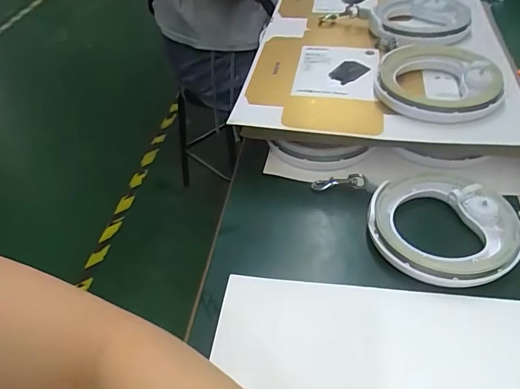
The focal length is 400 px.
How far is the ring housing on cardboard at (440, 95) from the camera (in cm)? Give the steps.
Edge pixels: (374, 78), (504, 90)
Actual size: about 13.9 cm
Apparent size = sqrt((504 - 374)^2 + (90 - 78)^2) = 131 px
Depth = focal length * actual size / apparent size = 400 * 13.9 / 131 = 42.4 cm
